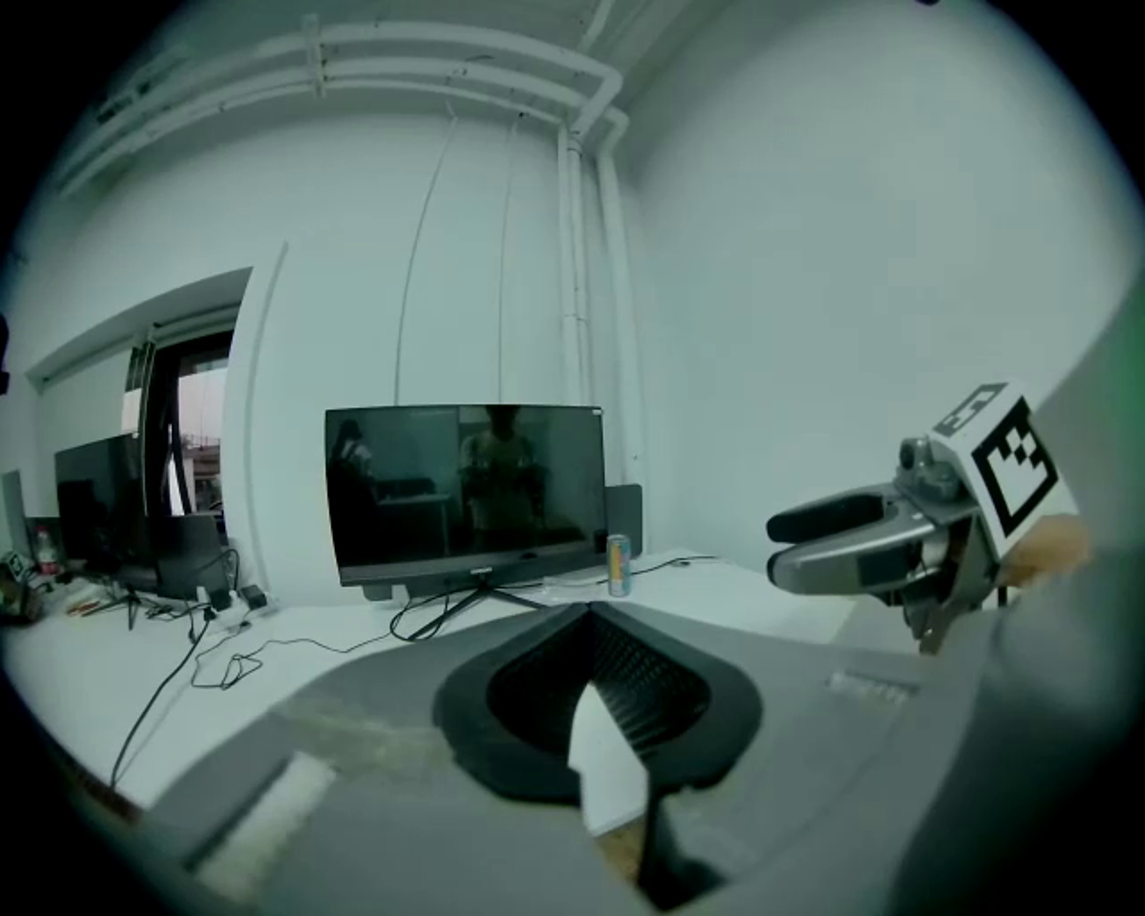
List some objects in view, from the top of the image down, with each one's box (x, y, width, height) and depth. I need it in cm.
- black computer monitor: [326, 404, 280, 192], 49.7 cm
- black speaker: [606, 485, 38, 73], 79.0 cm
- blue beverage can: [606, 535, 26, 63], 59.5 cm

